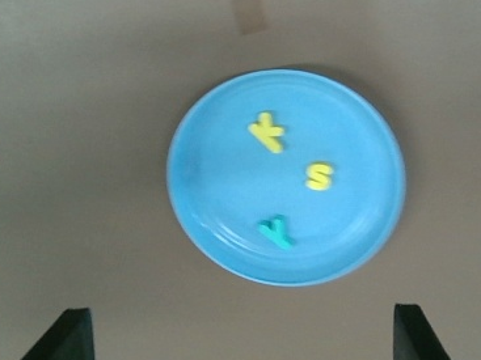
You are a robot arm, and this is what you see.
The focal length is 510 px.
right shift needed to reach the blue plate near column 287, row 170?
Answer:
Yes
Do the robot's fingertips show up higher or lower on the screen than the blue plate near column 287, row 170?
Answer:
Lower
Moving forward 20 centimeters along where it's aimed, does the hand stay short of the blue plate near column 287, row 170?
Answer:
Yes
